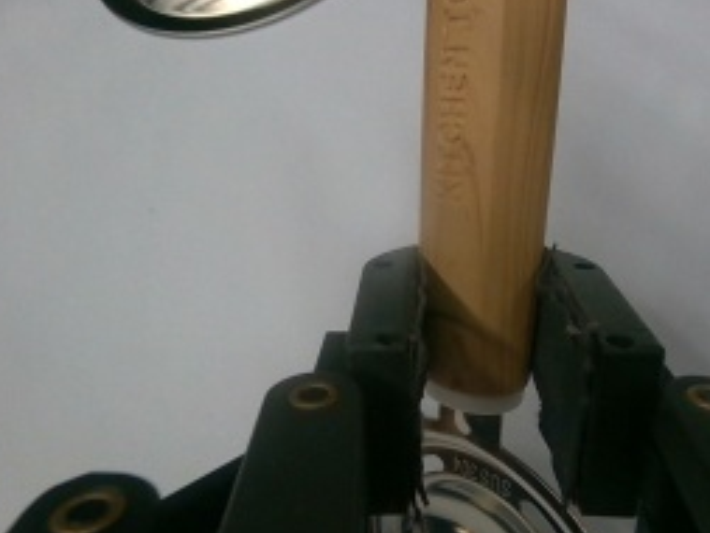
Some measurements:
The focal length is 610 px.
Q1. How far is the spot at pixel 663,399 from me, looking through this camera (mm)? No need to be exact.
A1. Estimated at 70 millimetres.

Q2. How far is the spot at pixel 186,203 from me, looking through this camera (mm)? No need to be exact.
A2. Estimated at 218 millimetres.

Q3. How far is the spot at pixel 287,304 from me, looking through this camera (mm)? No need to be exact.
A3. Estimated at 191 millimetres.

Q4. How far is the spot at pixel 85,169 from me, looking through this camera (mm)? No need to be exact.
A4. Estimated at 237 millimetres.

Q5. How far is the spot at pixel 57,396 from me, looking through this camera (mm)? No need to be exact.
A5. Estimated at 200 millimetres.

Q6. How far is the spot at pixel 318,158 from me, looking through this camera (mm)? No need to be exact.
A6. Estimated at 210 millimetres.

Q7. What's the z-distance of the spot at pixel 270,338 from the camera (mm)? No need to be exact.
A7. About 188 millimetres from the camera.

